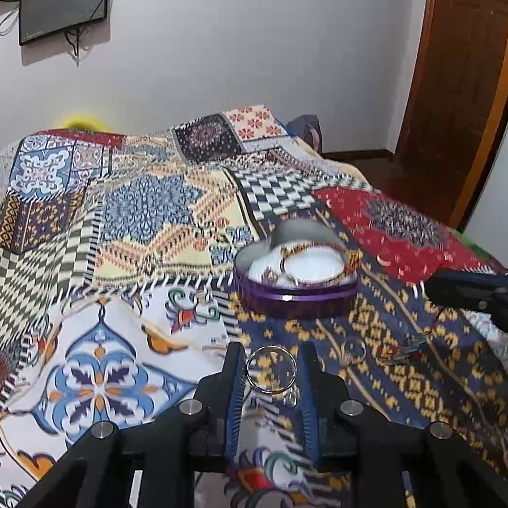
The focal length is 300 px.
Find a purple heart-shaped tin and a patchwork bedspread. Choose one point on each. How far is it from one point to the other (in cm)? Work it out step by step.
Purple heart-shaped tin: pixel (296, 297), depth ≈ 21.5 cm
Patchwork bedspread: pixel (119, 266), depth ≈ 24.8 cm
Offset in the image plane ≈ 16.2 cm
Depth offset = 24.8 - 21.5 = 3.3 cm
Total distance = sqrt(offset in the image plane^2 + depth offset^2) = sqrt(16.2^2 + 3.3^2) = 16.5 cm
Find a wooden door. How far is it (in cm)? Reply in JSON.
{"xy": [464, 84], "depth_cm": 122.2}
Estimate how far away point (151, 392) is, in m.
0.151
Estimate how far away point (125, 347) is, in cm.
17.3
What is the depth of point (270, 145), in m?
0.654
